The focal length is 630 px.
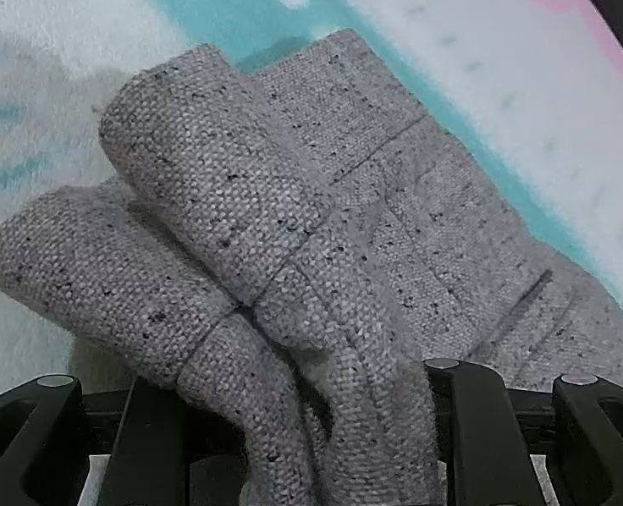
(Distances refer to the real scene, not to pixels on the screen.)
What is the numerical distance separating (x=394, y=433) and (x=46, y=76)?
0.463ft

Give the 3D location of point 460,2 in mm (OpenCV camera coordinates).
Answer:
(79, -132, 310)

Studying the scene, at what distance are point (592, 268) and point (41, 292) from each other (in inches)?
8.76

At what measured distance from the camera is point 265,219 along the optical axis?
10.1 centimetres

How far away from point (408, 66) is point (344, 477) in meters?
0.197

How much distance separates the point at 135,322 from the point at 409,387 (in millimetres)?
46

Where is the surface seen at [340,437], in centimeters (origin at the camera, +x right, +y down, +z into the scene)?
(0.5, 3.1, 10.3)

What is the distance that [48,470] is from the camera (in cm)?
7.7

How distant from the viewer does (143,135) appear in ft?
0.341

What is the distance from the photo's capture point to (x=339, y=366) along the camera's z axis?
103 millimetres

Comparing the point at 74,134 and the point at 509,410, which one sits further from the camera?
the point at 74,134

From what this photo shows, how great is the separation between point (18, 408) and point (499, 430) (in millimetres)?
71

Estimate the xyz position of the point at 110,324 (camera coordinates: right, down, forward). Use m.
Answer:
(-0.032, 0.012, 0.098)

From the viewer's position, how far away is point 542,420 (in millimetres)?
96

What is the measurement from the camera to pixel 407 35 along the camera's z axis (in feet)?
0.886

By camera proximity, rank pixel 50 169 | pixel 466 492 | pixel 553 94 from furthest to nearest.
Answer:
pixel 553 94, pixel 50 169, pixel 466 492

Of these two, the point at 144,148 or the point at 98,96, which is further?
the point at 98,96

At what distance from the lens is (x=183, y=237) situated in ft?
0.340

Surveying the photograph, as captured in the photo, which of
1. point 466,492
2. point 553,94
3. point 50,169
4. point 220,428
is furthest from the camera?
point 553,94

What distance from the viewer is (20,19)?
175 mm

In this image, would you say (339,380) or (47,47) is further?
(47,47)

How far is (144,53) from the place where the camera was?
193mm

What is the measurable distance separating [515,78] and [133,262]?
0.829 ft
